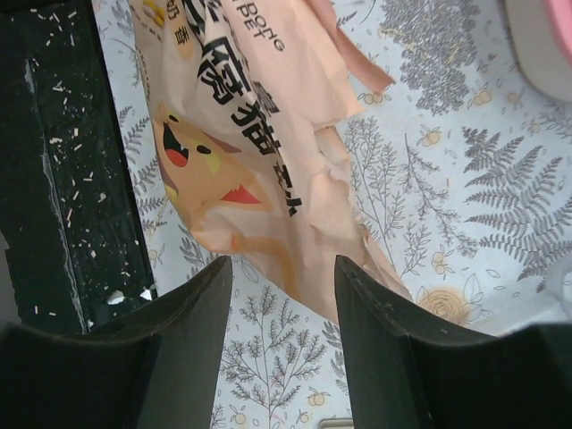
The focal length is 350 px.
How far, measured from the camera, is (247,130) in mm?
172

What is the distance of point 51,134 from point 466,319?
0.405 metres

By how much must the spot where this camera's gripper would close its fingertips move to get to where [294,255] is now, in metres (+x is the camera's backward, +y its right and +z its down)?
(-0.038, 0.006, 0.000)

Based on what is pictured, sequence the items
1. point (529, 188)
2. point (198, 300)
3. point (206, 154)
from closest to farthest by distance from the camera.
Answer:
1. point (198, 300)
2. point (206, 154)
3. point (529, 188)

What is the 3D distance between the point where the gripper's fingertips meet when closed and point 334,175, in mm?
52

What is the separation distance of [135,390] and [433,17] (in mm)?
368

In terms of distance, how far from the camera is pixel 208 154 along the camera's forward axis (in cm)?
20.4

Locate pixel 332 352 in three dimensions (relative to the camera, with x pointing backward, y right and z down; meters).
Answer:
(-0.300, 0.040, 0.115)

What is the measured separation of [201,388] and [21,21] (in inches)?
15.44

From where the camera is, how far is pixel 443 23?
1.031ft

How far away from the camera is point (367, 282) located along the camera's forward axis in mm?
110

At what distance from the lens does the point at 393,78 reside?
0.312 m

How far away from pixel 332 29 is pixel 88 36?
0.239m

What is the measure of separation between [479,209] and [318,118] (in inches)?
7.60

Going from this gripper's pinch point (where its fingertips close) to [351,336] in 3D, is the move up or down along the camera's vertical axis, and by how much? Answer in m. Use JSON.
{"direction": "down", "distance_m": 0.019}

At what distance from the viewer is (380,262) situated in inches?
6.49

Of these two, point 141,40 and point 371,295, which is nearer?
point 371,295

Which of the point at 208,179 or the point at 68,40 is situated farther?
the point at 68,40

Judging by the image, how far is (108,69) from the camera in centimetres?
31.7

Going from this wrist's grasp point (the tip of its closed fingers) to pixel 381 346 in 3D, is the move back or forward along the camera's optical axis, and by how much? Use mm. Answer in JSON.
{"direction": "back", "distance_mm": 72}

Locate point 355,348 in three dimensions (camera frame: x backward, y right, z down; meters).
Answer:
(-0.107, 0.021, 0.040)

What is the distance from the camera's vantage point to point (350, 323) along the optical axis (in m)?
0.113

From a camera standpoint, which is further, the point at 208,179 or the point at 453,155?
the point at 453,155

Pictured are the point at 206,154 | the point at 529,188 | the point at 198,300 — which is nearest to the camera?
the point at 198,300

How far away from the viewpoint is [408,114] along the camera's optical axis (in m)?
0.310

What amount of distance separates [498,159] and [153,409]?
33.3 cm

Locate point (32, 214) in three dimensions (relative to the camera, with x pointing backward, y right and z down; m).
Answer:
(-0.312, -0.228, -0.004)
